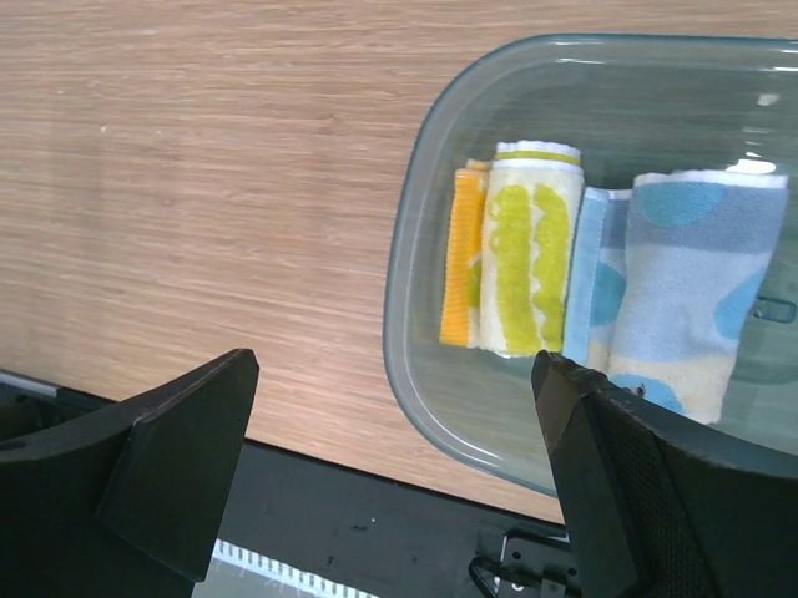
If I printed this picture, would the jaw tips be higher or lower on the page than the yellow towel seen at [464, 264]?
lower

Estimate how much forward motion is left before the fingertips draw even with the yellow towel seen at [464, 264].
~14.0 centimeters

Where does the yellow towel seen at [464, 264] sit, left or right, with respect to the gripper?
right

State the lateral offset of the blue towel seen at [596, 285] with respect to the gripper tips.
right by 12.4 centimeters

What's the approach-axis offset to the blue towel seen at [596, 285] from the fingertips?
~11.9 centimeters

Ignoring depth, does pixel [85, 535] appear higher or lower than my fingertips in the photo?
lower

